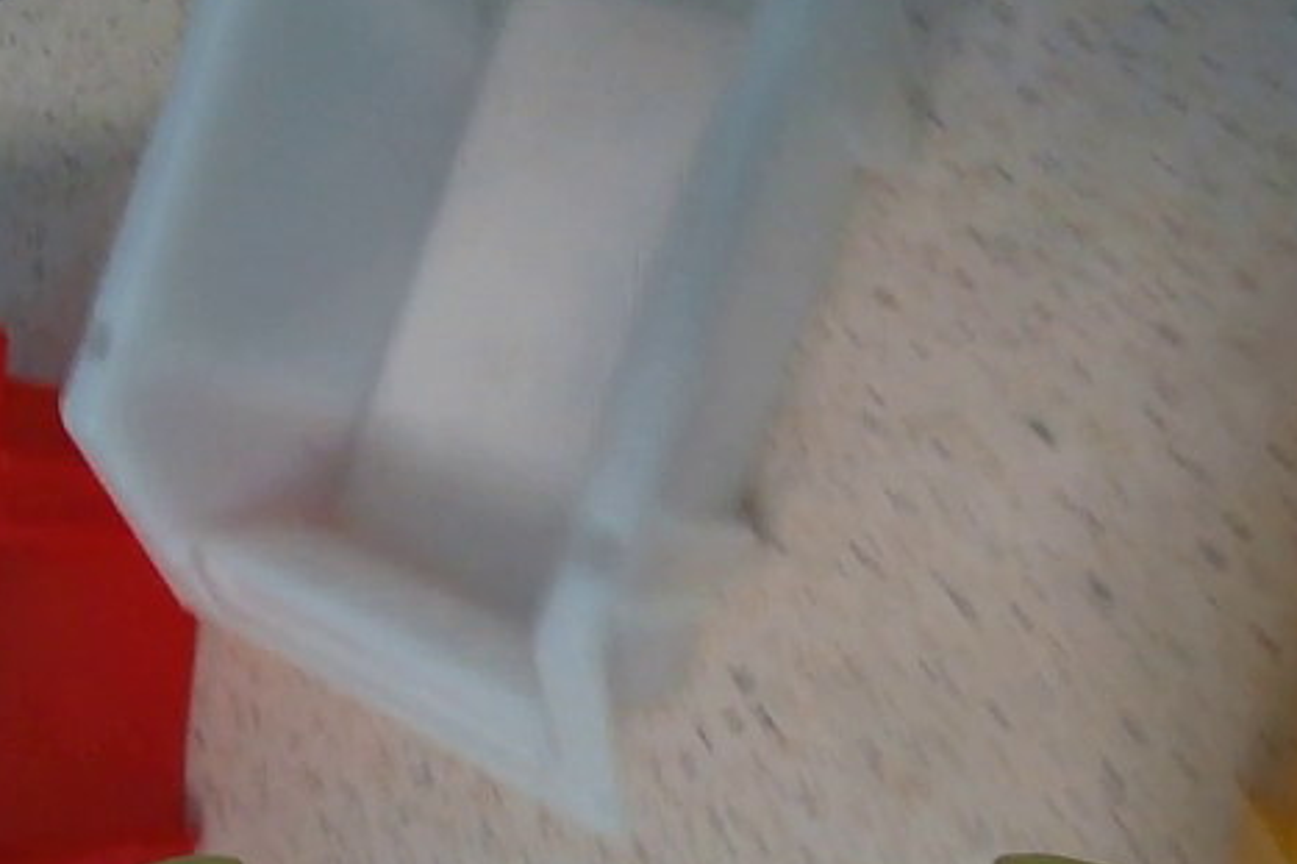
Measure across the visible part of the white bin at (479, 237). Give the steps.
Actual size ≈ 13.1 cm
Opposite edges: (156, 136), (792, 344)
Size in pixels = √((792 - 156)² + (344 - 136)²) = 669 px
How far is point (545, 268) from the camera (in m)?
0.26
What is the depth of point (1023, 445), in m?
0.21
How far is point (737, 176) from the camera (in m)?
0.16
